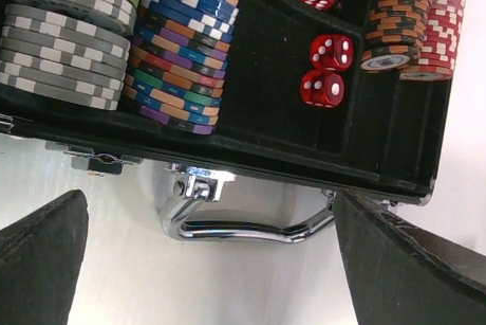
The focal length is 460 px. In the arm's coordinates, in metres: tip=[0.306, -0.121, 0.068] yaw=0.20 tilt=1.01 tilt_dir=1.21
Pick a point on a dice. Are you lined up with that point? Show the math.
Dice: at (320, 83)
Where the gripper would land if lowered straight down: (119, 178)
Error right in the image ≈ 0.110 m
Error up in the image ≈ 0.043 m
Image right, in the arm's axes = (cos(yaw), sin(yaw)) = (cos(0.20), sin(0.20)) = (0.980, 0.199)
Image up, in the arm's axes = (-sin(yaw), cos(yaw)) = (-0.199, 0.980)
Move = error right × image right + error up × image up = 0.110 × (0.980, 0.199) + 0.043 × (-0.199, 0.980) = (0.099, 0.064) m
Goal = tip + move = (0.306, -0.121) + (0.099, 0.064) = (0.405, -0.057) m
Length of the move = √(0.099² + 0.064²) = 0.118 m
Lined up (within 0.02 m)? 0.118 ≥ 0.02, so no
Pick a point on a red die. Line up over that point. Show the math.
Red die: at (333, 46)
Where the gripper would land if lowered straight down: (119, 178)
Error right in the image ≈ 0.118 m
Error up in the image ≈ 0.063 m
Image right, in the arm's axes = (cos(yaw), sin(yaw)) = (cos(0.20), sin(0.20)) = (0.980, 0.199)
Image up, in the arm's axes = (-sin(yaw), cos(yaw)) = (-0.199, 0.980)
Move = error right × image right + error up × image up = 0.118 × (0.980, 0.199) + 0.063 × (-0.199, 0.980) = (0.103, 0.085) m
Goal = tip + move = (0.306, -0.121) + (0.103, 0.085) = (0.409, -0.036) m
Length of the move = √(0.103² + 0.085²) = 0.134 m
Lined up to begin with (within 0.02 m)? 0.134 ≥ 0.02, so no
